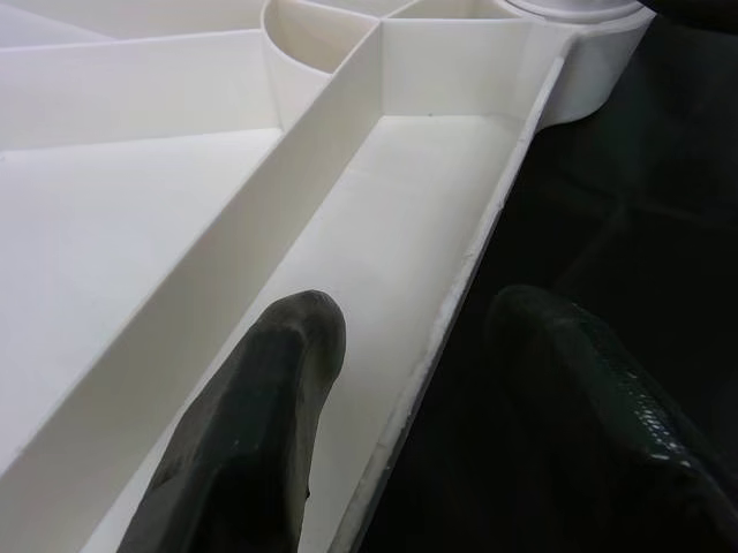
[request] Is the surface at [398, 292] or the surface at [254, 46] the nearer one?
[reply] the surface at [398, 292]
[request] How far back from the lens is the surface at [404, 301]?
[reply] 139 mm
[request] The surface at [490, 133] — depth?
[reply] 183 mm
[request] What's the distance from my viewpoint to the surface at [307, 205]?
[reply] 156 mm
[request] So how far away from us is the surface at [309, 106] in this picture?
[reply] 148 mm
